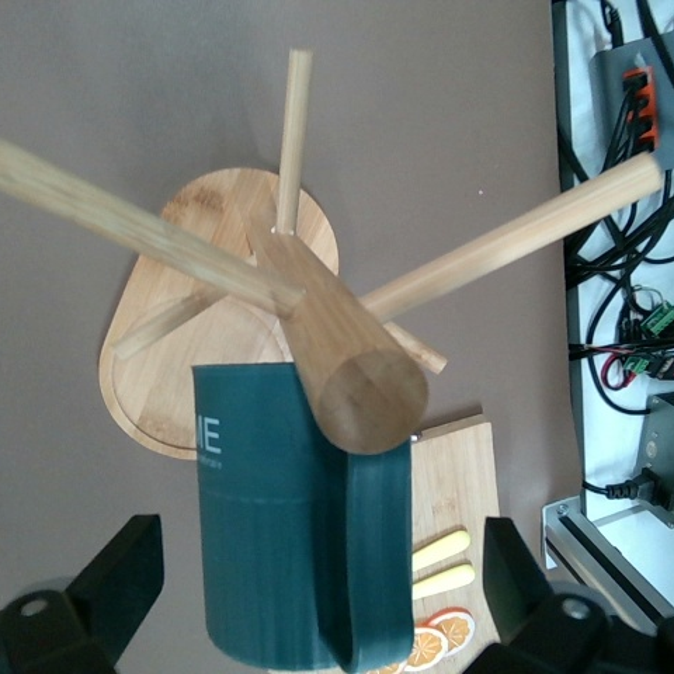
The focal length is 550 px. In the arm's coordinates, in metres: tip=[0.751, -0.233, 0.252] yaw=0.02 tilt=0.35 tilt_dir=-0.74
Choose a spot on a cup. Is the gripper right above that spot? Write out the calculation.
Cup: pixel (304, 518)
Going straight down, the gripper lands at: (322, 548)
Error right in the picture ≈ -0.006 m
Error up in the picture ≈ 0.014 m
Picture right, in the arm's axes = (cos(yaw), sin(yaw)) = (cos(0.02), sin(0.02)) = (1.000, 0.020)
Picture up, in the arm's axes = (-sin(yaw), cos(yaw)) = (-0.020, 1.000)
Move = error right * picture right + error up * picture up = -0.006 * (1.000, 0.020) + 0.014 * (-0.020, 1.000) = (-0.006, 0.014) m
Goal = tip + move = (0.751, -0.233) + (-0.006, 0.014) = (0.745, -0.219) m
Distance to move = sqrt((-0.006)^2 + 0.014^2) = 0.015 m
Lined up (within 0.02 m)? 0.015 < 0.02, so yes
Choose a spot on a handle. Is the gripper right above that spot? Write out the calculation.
Handle: pixel (457, 576)
Going straight down, the gripper lands at: (322, 548)
Error right in the picture ≈ 0.162 m
Error up in the picture ≈ -0.254 m
Picture right, in the arm's axes = (cos(yaw), sin(yaw)) = (cos(0.02), sin(0.02)) = (1.000, 0.020)
Picture up, in the arm's axes = (-sin(yaw), cos(yaw)) = (-0.020, 1.000)
Move = error right * picture right + error up * picture up = 0.162 * (1.000, 0.020) + (-0.254) * (-0.020, 1.000) = (0.167, -0.251) m
Goal = tip + move = (0.751, -0.233) + (0.167, -0.251) = (0.918, -0.484) m
Distance to move = sqrt(0.167^2 + (-0.251)^2) = 0.301 m
Lined up (within 0.02 m)? 0.301 >= 0.02, so no
